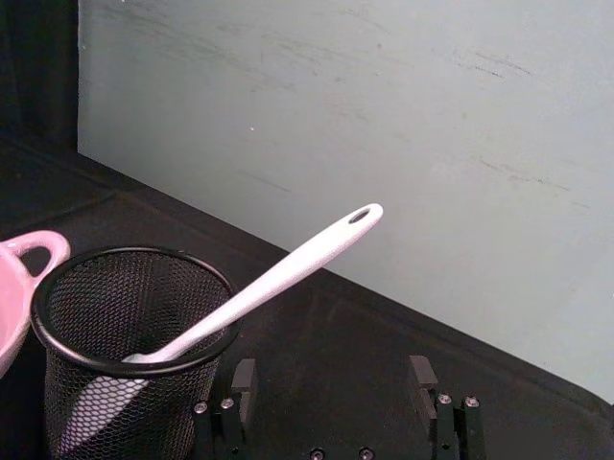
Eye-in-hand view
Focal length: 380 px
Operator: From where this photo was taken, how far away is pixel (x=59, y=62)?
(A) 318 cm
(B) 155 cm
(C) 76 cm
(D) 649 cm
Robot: C
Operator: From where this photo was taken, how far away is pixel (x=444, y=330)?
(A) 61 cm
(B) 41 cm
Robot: B
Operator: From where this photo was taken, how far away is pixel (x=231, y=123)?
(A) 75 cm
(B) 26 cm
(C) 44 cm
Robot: A
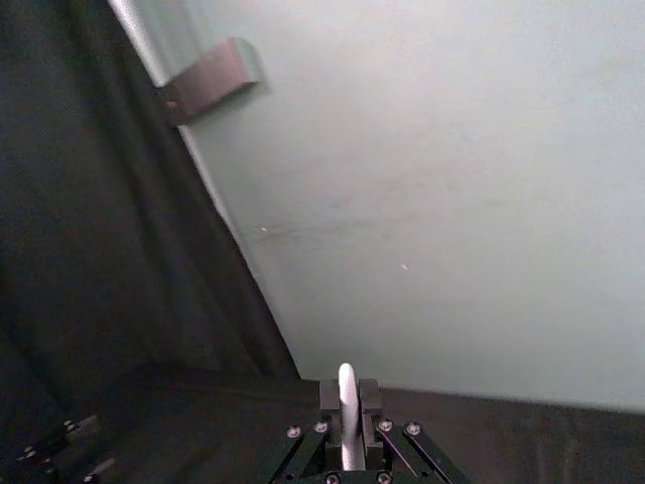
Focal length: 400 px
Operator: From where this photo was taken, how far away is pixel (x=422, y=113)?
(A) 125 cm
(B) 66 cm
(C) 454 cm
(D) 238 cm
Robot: B
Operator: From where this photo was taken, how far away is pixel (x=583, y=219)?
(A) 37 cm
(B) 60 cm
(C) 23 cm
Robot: B
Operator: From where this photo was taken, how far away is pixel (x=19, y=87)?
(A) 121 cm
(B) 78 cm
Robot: B
